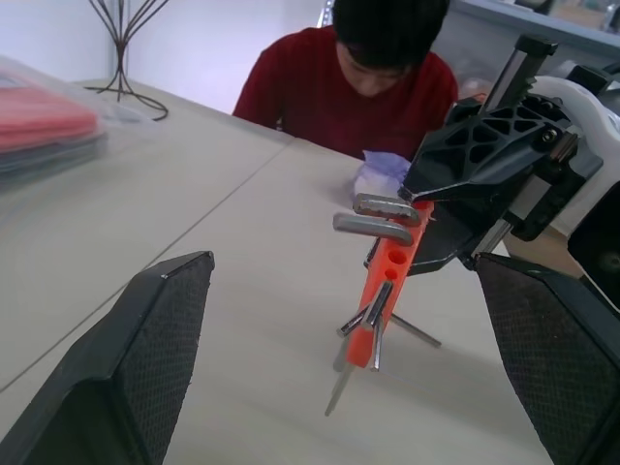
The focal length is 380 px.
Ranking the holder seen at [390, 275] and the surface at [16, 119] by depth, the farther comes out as the surface at [16, 119].
